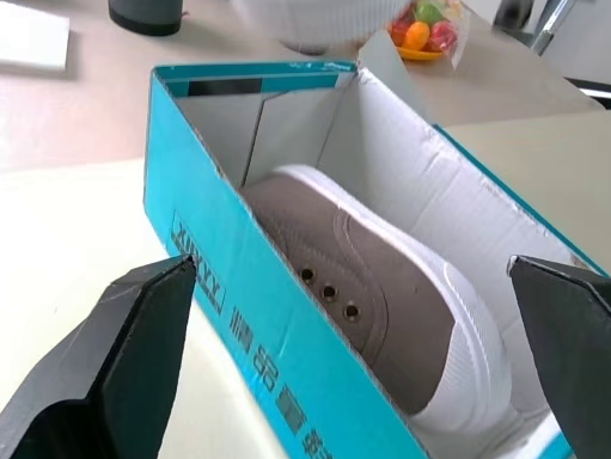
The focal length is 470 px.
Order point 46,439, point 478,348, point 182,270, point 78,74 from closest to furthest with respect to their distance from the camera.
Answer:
1. point 46,439
2. point 182,270
3. point 478,348
4. point 78,74

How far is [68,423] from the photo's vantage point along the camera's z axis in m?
0.059

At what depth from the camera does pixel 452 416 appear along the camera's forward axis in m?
0.167

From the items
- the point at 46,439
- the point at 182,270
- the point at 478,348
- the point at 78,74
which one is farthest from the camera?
the point at 78,74

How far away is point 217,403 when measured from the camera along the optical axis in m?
0.193

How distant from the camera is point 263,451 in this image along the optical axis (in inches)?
7.19

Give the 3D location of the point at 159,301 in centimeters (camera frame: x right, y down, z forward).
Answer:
(-2.5, 1.2, 8.1)

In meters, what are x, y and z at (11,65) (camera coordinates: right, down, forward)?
(-0.197, -0.110, 0.322)

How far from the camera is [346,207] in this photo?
215 mm

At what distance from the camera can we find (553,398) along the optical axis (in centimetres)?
8.5

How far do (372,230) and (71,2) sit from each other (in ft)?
1.182

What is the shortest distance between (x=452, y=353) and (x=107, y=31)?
0.371 meters

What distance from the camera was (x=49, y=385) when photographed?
61mm

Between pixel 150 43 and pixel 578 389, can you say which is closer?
pixel 578 389

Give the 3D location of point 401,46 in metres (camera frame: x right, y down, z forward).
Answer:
(0.103, -0.198, 0.513)

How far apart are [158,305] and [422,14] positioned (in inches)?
20.34

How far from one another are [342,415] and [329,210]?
0.098m

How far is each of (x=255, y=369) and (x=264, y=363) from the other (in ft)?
0.034

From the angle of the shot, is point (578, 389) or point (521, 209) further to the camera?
point (521, 209)

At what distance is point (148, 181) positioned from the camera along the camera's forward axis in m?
0.229

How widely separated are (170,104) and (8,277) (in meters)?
0.106

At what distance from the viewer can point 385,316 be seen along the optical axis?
18.7cm

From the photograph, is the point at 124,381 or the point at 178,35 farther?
the point at 178,35
